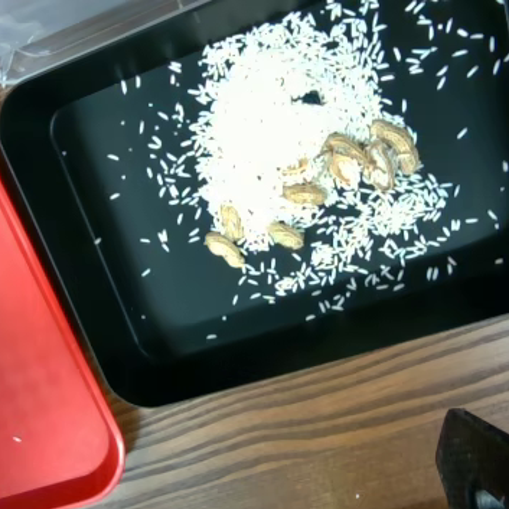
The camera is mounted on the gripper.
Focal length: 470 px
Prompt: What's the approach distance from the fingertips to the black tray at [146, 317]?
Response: 7.0 inches

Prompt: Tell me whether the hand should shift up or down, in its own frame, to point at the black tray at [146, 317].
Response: Down

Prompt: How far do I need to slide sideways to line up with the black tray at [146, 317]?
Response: Left 1.7 inches

